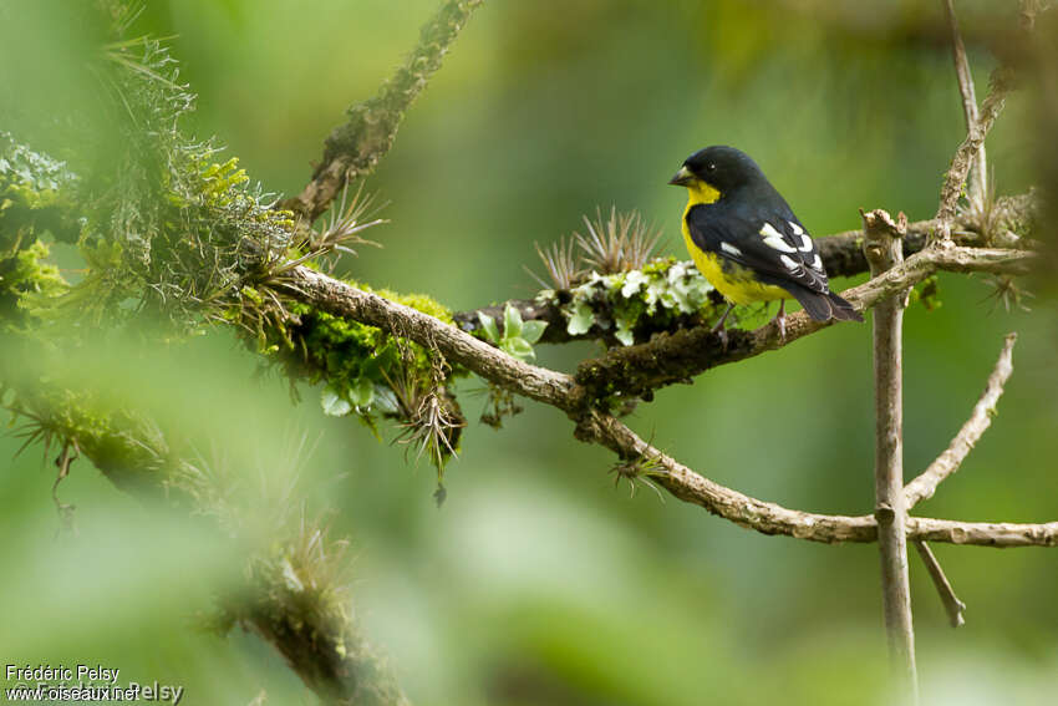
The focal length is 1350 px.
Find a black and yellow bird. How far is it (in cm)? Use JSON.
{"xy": [751, 238], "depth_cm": 62.5}
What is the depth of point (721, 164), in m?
0.692
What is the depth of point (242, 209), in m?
0.485
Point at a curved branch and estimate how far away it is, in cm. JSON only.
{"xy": [621, 436], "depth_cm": 58.0}
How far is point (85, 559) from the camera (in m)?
0.384
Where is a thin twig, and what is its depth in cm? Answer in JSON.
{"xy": [966, 431], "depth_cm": 66.7}
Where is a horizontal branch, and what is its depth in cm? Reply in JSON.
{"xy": [832, 253], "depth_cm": 66.8}
